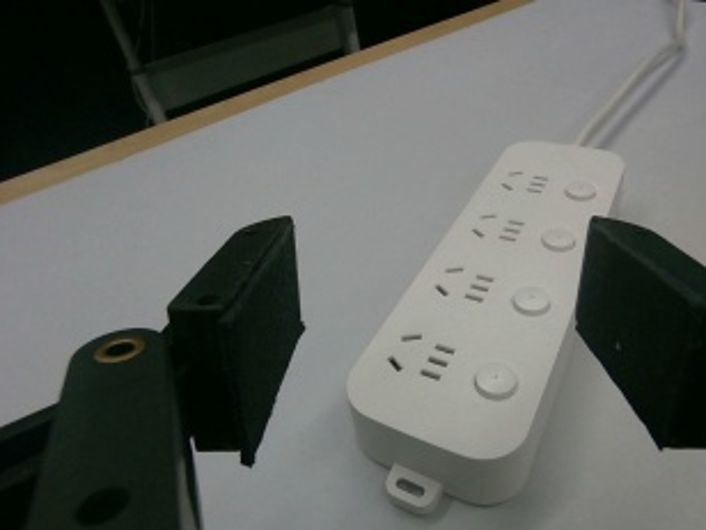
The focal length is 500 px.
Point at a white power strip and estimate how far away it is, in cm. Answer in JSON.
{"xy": [455, 377], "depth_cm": 17.5}
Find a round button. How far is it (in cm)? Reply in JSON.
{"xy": [496, 379], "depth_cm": 17.0}
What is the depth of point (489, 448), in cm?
15.3
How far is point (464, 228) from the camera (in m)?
0.242
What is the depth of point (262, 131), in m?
0.440
